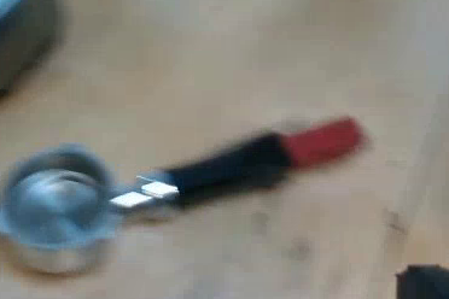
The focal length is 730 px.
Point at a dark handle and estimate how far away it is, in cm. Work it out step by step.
Pixel: (255, 164)
Opposite edges: (179, 192), (286, 154)
Apparent size = √((286 - 179)² + (192 - 154)²) = 114 px
Real size ≈ 6.5 cm
Depth = focal length · real size / apparent size = 730 · 6.5 / 114 = 41.6 cm
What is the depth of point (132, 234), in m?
0.399
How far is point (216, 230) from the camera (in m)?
0.403
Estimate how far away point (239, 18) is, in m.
0.509
